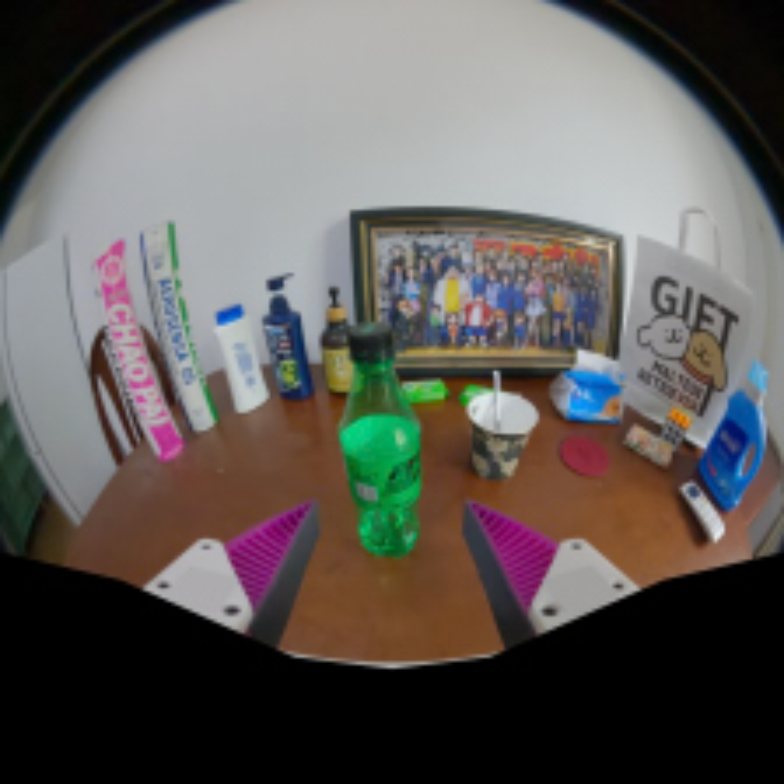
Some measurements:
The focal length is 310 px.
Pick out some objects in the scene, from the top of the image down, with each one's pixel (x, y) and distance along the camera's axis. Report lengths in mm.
framed group photo: [460, 292], 582 mm
white bottle: [232, 327], 489 mm
blue detergent bottle: [281, 330], 521 mm
blue tissue pack: [589, 397], 468 mm
green plastic bottle: [379, 432], 216 mm
patterned paper cup: [495, 449], 361 mm
red round coaster: [586, 456], 407 mm

